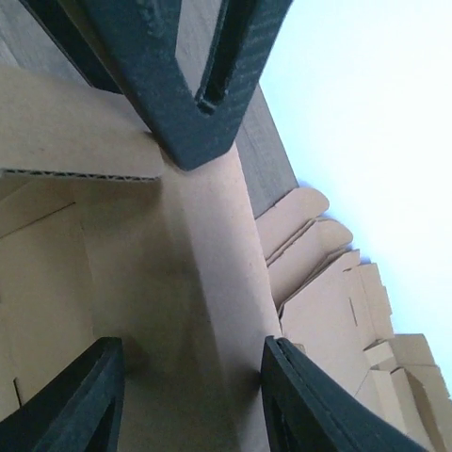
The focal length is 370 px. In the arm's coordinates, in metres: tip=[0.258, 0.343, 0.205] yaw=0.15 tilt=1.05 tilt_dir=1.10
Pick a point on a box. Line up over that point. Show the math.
Box: at (141, 272)
Spot straight below the gripper: (192, 358)
Error right in the picture ≈ -0.017 m
Error up in the picture ≈ 0.020 m
Picture right, in the arm's axes = (cos(yaw), sin(yaw)) = (cos(0.15), sin(0.15)) = (0.989, 0.149)
Picture up, in the arm's axes = (-sin(yaw), cos(yaw)) = (-0.149, 0.989)
Move = error right * picture right + error up * picture up = -0.017 * (0.989, 0.149) + 0.020 * (-0.149, 0.989) = (-0.020, 0.017) m
Target = tip + move = (0.258, 0.343) + (-0.020, 0.017) = (0.238, 0.360) m
Distance to move = sqrt((-0.020)^2 + 0.017^2) = 0.026 m
Lined up before moving (within 0.02 m)? 0.026 >= 0.02, so no
